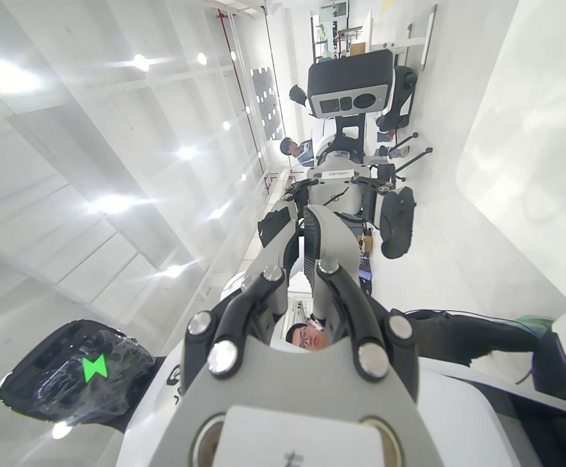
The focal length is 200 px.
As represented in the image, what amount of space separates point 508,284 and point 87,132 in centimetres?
495.6

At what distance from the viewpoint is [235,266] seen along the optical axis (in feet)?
17.612

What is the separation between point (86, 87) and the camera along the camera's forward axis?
2.817m

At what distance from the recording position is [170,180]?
12.790 ft

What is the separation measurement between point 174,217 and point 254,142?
144.40 inches

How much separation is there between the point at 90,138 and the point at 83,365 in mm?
4009

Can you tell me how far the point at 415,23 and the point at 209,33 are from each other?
15.920 ft

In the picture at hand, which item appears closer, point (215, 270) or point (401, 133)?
point (401, 133)

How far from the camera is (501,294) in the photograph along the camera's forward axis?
1148 millimetres

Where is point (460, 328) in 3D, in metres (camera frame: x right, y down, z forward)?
(0.568, 0.391, 0.701)

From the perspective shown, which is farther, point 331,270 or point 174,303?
point 174,303

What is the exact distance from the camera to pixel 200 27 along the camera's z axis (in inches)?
176.92

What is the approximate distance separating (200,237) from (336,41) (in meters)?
5.876

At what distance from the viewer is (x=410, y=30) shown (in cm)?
234.0

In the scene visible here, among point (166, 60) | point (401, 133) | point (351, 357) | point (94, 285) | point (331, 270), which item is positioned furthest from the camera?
point (166, 60)

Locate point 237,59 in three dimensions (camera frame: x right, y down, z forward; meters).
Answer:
(-1.767, -4.469, 5.550)

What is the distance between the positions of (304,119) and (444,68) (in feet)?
16.616

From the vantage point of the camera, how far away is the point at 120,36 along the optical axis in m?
3.156

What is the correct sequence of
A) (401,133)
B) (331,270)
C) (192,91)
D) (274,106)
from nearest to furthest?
1. (331,270)
2. (401,133)
3. (192,91)
4. (274,106)

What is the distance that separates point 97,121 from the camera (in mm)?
2938

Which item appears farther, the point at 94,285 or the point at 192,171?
the point at 192,171

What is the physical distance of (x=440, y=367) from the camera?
15.28 inches

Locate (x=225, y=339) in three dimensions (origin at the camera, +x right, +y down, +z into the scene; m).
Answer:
(-0.024, 0.039, 0.064)
